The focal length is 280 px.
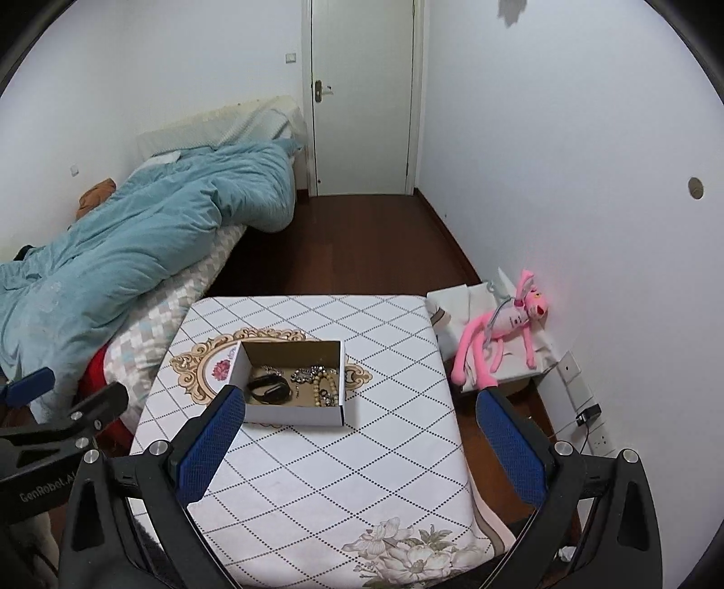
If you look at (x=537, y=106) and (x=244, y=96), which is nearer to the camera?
(x=537, y=106)

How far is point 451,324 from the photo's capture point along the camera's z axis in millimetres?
912

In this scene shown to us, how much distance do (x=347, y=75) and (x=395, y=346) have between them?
2.198m

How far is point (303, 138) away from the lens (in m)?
1.927

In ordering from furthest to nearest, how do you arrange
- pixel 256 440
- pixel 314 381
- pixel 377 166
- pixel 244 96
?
pixel 377 166 → pixel 244 96 → pixel 314 381 → pixel 256 440

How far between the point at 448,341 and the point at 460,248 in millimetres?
876

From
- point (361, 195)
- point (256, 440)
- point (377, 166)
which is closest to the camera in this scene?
point (256, 440)

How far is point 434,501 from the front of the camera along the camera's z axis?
310 mm

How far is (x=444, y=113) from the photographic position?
1429mm

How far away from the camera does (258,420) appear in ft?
1.293

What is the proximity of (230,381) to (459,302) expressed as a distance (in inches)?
32.79

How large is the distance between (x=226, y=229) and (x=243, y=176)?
1.381 ft

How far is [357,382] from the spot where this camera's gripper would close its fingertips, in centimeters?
35.5

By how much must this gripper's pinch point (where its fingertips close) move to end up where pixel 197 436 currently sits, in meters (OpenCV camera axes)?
(-0.054, 0.006, -0.057)

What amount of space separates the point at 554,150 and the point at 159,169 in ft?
7.242

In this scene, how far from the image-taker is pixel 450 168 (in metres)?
1.519

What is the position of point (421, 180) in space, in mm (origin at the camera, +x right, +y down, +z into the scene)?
(542, -1086, 2183)

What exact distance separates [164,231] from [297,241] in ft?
3.926

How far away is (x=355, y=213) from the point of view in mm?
2081

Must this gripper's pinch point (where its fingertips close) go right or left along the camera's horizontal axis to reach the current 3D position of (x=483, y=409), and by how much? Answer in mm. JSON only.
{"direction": "right", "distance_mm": 50}

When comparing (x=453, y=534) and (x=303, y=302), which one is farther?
(x=303, y=302)

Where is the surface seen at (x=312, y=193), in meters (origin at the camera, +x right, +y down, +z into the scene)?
(-0.423, -1.019, 2.346)

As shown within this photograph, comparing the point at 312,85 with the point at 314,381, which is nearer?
the point at 314,381

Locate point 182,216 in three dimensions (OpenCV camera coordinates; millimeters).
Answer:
(-501, -255, 640)

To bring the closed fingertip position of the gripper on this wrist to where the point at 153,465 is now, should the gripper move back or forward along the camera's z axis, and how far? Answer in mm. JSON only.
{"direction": "back", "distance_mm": 75}

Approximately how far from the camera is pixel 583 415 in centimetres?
50.0

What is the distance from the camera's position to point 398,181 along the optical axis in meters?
2.330
